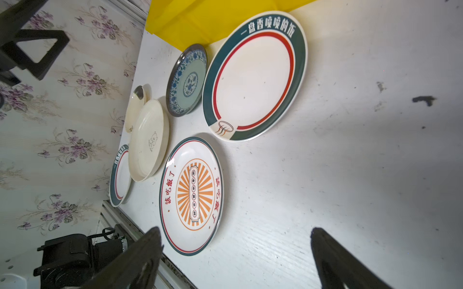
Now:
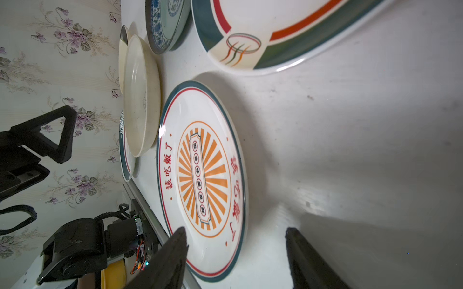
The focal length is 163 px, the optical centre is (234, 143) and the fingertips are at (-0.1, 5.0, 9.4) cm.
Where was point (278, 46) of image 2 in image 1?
[241, 132]
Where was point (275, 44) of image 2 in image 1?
[239, 131]
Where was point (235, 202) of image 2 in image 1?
[216, 201]
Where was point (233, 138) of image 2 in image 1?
[219, 168]
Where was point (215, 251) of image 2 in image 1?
[200, 236]
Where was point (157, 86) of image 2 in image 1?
[167, 134]
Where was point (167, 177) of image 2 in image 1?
[167, 195]
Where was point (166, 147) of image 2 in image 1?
[170, 174]
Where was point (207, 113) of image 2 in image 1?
[204, 154]
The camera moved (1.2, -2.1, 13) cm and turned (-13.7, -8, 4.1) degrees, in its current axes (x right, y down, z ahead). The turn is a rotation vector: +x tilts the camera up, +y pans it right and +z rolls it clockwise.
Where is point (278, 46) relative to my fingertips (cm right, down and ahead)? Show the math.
Same point in image 1: (241, 132)
Lens distortion: small, but non-square pixels can throw off triangulation
Estimated depth: about 8.7 cm
Right of the camera: about 2.4 cm
Down from the camera: about -4.9 cm
From the fingertips = (right, down, depth) - fingertips = (2.4, -4.9, 8.7) - (-0.1, 5.0, 9.4) = (2.5, -9.9, -0.7) cm
If I closed now, would that point be between the fingertips? no
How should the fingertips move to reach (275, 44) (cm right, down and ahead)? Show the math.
Same point in image 1: (239, 131)
Lens distortion: small, but non-square pixels can throw off triangulation
Estimated depth: about 9.0 cm
Right of the camera: about 2.3 cm
Down from the camera: about -5.1 cm
From the fingertips = (right, down, depth) - fingertips = (2.3, -5.1, 9.0) - (-0.1, 5.0, 9.4) = (2.4, -10.1, -0.4) cm
If I closed now, would that point be between the fingertips? no
